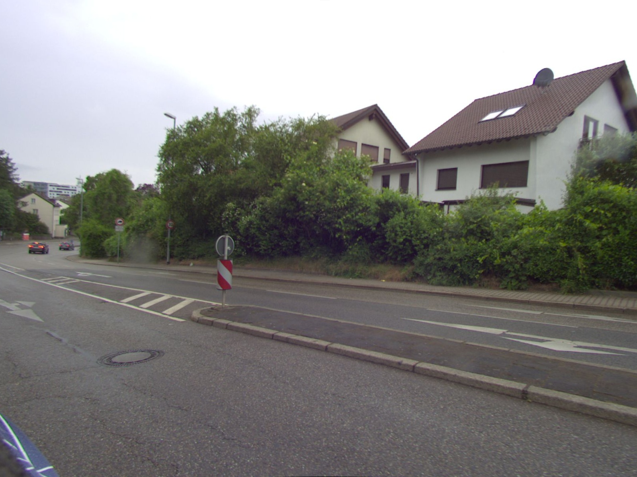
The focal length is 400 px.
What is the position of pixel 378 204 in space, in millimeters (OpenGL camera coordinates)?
(2556, 1389, -16770)

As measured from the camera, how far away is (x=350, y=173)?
1990 centimetres

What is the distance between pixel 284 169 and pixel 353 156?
3778 mm

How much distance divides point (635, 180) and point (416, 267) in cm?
836

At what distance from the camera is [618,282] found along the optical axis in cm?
1111

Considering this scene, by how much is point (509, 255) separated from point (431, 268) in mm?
2873

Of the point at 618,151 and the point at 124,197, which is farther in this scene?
the point at 124,197

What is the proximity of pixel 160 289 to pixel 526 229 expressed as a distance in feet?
42.3

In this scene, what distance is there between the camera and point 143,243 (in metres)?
30.9

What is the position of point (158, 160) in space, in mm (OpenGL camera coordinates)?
(-10579, 5036, -26484)

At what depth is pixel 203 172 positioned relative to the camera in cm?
2501

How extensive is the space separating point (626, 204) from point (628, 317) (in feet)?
12.7

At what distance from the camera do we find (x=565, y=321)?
1185cm

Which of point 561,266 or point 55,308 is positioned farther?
point 561,266

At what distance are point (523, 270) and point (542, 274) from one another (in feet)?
1.79

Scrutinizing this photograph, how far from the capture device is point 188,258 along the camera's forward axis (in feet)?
90.6

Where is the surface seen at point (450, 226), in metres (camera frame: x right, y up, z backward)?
(4.92, 0.42, -14.76)

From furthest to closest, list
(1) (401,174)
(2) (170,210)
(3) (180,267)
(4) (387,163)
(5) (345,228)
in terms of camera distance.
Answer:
1. (4) (387,163)
2. (1) (401,174)
3. (3) (180,267)
4. (2) (170,210)
5. (5) (345,228)

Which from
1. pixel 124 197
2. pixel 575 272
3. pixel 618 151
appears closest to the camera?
pixel 575 272

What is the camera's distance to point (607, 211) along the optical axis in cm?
1153

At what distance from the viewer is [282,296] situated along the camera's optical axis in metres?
12.1

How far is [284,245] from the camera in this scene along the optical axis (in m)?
20.6

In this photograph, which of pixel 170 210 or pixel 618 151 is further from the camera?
pixel 170 210
